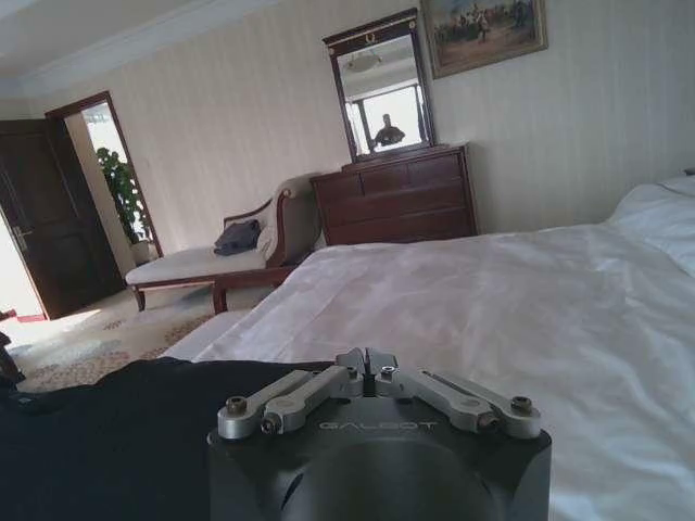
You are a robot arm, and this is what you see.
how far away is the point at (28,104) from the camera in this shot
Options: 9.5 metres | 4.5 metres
4.5 metres
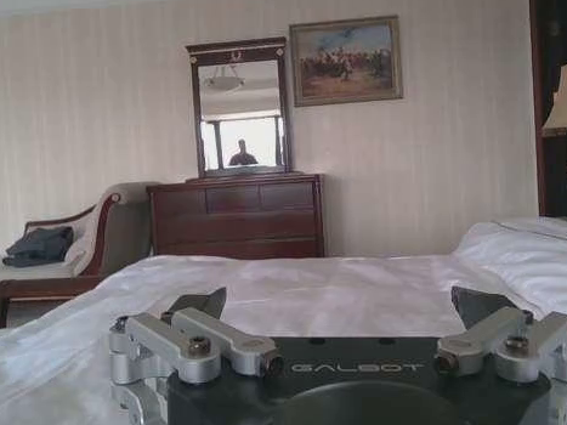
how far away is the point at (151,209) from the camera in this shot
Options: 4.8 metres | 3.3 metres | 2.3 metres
3.3 metres
